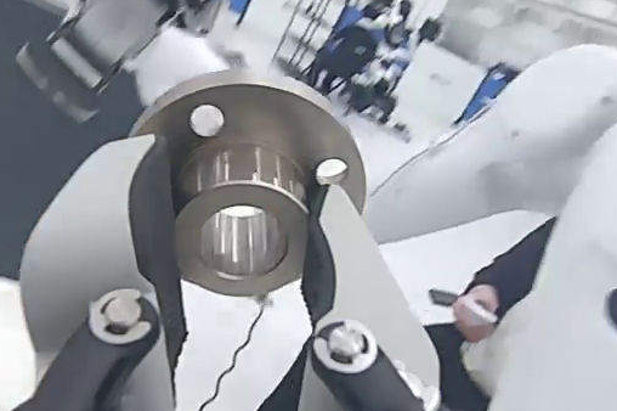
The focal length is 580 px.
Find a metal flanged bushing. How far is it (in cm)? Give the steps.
Location: (250, 146)
Edges: (222, 73), (293, 280)
Span in the image = sqrt((293 - 222)^2 + (280 - 73)^2) = 219 px
Physical span ≈ 4.9 cm
Distance from the camera = focal length * physical span / span in the image = 580 * 4.9 / 219 = 13.0 cm
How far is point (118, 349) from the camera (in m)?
0.09
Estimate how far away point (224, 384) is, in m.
1.87
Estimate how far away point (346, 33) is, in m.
5.95
